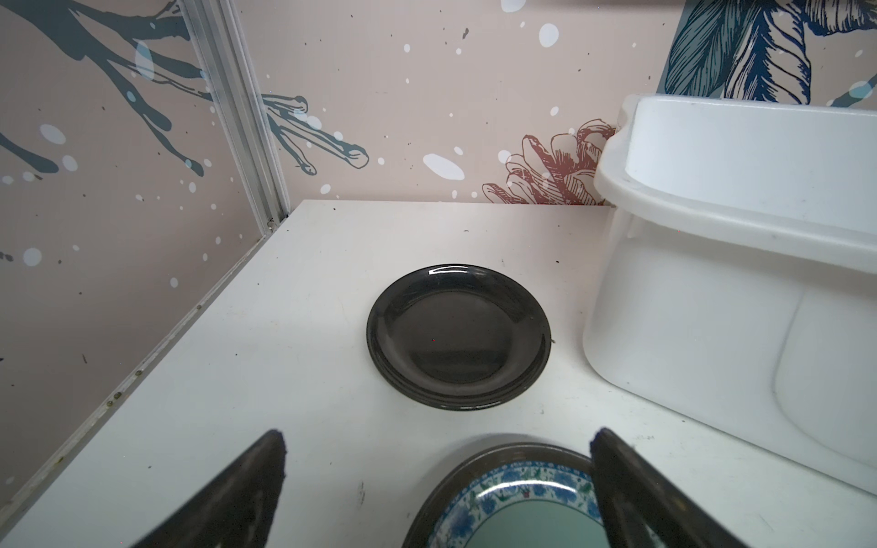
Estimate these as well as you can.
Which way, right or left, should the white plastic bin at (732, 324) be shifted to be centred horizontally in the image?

left

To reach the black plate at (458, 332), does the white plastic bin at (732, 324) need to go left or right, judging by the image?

left

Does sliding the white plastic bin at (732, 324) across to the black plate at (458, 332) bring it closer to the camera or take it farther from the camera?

farther

